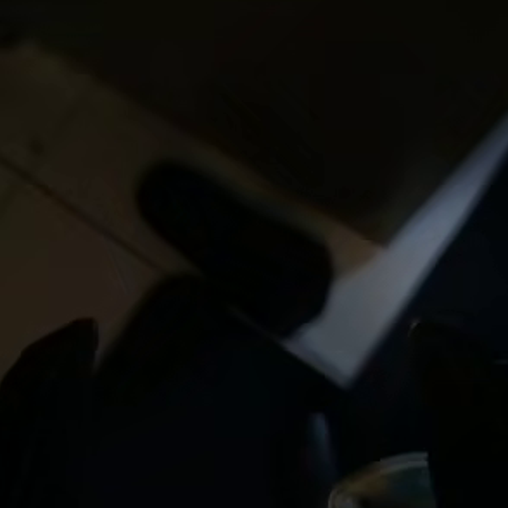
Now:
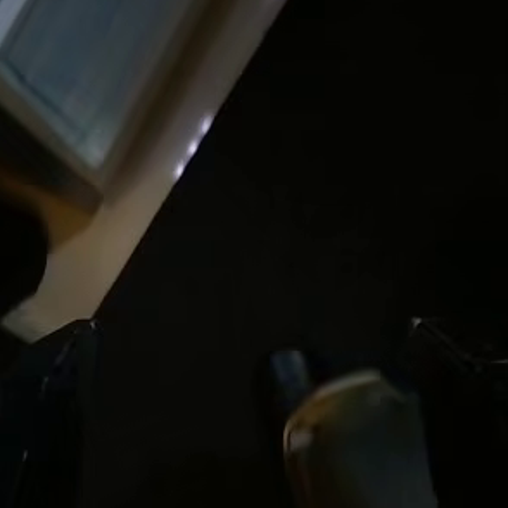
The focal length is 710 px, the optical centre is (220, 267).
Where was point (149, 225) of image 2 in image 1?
[426, 267]
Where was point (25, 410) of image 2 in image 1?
on the gripper
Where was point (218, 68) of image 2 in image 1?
[489, 131]
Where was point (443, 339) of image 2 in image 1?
on the gripper
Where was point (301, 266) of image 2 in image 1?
out of view
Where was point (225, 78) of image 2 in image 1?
[495, 141]
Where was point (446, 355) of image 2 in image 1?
on the gripper
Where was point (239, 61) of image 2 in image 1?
out of view
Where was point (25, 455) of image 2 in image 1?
on the gripper
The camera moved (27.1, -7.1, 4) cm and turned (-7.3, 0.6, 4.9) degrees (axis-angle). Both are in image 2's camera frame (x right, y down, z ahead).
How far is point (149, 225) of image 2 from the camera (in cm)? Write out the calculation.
Same point in image 1: (426, 267)
Lens distortion: small
Corrected for the turn = (426, 267) rotated by (7.3, -0.6, -4.9) degrees = (415, 159)
Shift in x = 415 - 149 = 266 px
Pixels from centre = 415 - 220 = 195 px
Depth = (focal length × move right - pixels from centre × move ahead) / shift = (710 × 27.1 - 195 × 4) / 266 = (19241 - 780) / 266 = 18461 / 266 = 69.4 cm
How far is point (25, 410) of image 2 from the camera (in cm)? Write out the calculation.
Same point in image 1: it moves with the camera, so can't triangulate
Depth ≈ 8.0 cm
